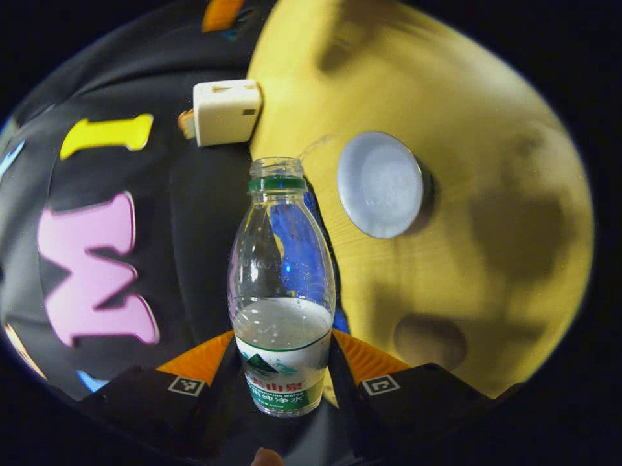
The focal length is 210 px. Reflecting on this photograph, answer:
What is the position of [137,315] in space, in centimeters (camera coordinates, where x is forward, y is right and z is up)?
(26.0, -31.9, -17.8)

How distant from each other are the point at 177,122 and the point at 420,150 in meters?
0.639

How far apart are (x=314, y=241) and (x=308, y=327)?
47mm

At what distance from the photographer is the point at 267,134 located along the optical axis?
1.384 feet

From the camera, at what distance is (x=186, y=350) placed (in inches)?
11.53

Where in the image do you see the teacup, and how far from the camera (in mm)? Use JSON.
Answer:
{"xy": [381, 184], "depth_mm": 145}

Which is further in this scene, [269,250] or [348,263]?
[348,263]

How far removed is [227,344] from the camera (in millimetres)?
101

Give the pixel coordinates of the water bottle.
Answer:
[282,285]

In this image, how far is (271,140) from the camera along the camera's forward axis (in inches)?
16.17

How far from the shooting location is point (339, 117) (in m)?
0.214

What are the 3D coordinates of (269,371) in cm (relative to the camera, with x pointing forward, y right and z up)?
(8.7, -1.9, -8.5)

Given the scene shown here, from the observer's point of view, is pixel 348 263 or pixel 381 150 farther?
pixel 348 263

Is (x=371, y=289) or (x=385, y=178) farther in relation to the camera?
(x=371, y=289)

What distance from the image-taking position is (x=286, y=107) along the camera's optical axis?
322mm

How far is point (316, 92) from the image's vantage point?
232 millimetres

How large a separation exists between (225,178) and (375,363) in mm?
531

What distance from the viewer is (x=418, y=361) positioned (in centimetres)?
17.0

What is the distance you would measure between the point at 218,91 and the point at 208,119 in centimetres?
8.6
